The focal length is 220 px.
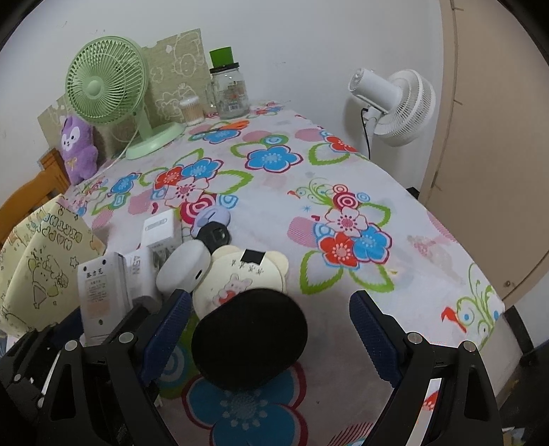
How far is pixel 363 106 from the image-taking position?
709 mm

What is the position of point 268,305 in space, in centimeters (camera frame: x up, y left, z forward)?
(-4.7, 0.3, 11.8)

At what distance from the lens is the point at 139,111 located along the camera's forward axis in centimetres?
40.2

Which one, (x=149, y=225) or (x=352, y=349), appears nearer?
(x=352, y=349)

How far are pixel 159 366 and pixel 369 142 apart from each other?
29.95 inches

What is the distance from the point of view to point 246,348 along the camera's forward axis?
0.343ft

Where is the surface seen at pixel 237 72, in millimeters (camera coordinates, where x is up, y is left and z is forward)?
(355, 84, 417)

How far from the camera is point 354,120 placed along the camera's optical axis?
29.27 inches

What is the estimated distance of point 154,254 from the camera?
18.1cm

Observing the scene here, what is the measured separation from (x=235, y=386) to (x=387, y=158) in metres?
1.097

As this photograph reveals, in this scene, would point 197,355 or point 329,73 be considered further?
point 329,73

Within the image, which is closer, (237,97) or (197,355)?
(197,355)

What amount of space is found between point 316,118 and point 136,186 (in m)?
0.626

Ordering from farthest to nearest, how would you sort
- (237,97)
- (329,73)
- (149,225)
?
1. (329,73)
2. (237,97)
3. (149,225)

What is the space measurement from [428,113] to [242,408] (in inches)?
28.02

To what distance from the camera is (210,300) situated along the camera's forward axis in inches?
5.92

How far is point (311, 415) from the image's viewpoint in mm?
91

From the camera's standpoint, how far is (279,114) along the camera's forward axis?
458 mm

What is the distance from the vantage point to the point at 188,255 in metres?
0.160

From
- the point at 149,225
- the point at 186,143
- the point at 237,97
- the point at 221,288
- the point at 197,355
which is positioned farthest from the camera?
the point at 237,97

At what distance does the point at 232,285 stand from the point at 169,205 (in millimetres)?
159

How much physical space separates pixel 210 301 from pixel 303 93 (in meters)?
0.697

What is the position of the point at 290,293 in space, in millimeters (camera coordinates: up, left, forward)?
(-52, -12, 155)
